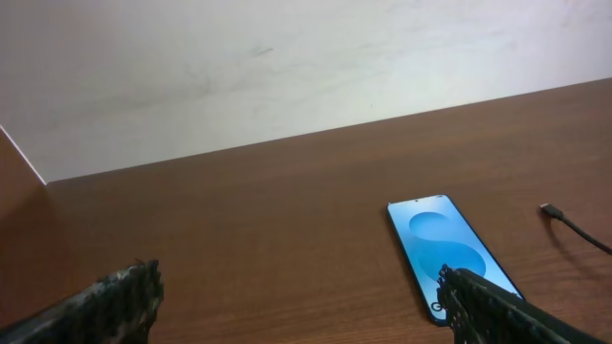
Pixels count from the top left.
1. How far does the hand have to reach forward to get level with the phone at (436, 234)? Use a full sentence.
For the fingertips to be even with the phone at (436, 234), the arm must advance 190 millimetres.
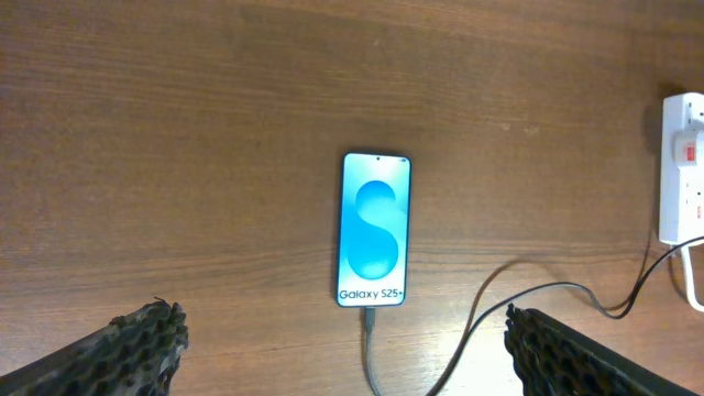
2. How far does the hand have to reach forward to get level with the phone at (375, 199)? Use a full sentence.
For the fingertips to be even with the phone at (375, 199), the arm must advance 261 millimetres.
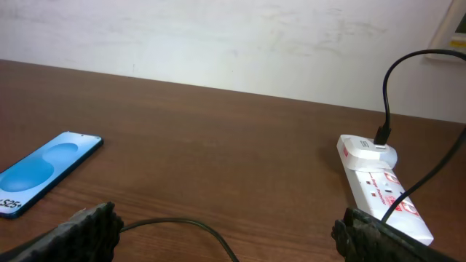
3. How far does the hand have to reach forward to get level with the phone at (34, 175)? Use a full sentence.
For the fingertips to be even with the phone at (34, 175), the arm must advance 179 millimetres.
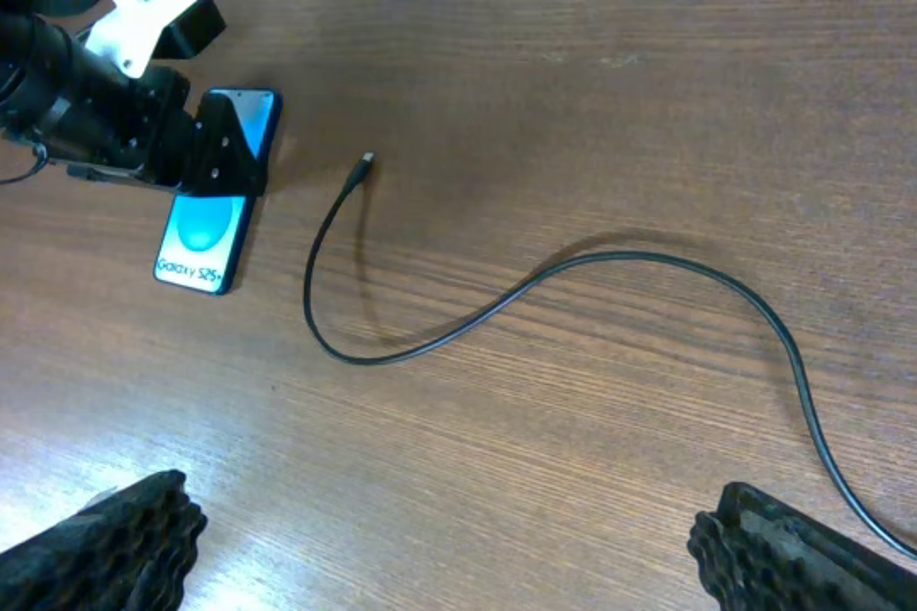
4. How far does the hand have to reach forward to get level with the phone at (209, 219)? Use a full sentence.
For the fingertips to be even with the phone at (209, 219), the arm must advance 325 millimetres.
